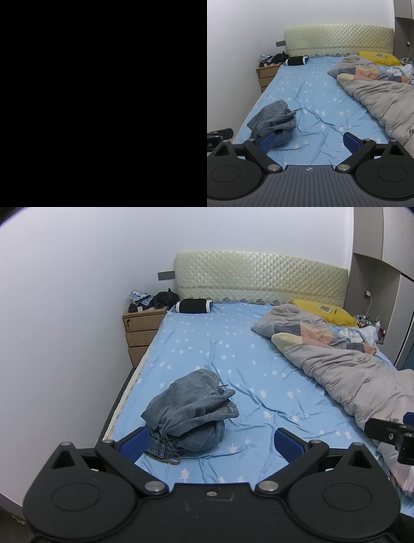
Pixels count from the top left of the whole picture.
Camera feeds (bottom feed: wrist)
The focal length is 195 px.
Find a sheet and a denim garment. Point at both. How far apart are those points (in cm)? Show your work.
Sheet: pixel (259, 367), depth ≈ 91.0 cm
Denim garment: pixel (189, 411), depth ≈ 50.7 cm
Gap in the image plane ≈ 32.1 cm
Depth gap = 91.0 - 50.7 = 40.3 cm
Total distance = sqrt(gap in the image plane^2 + depth gap^2) = sqrt(32.1^2 + 40.3^2) = 51.5 cm
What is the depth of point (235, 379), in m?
0.843
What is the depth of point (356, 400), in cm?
58.3
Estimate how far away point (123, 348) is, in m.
1.586
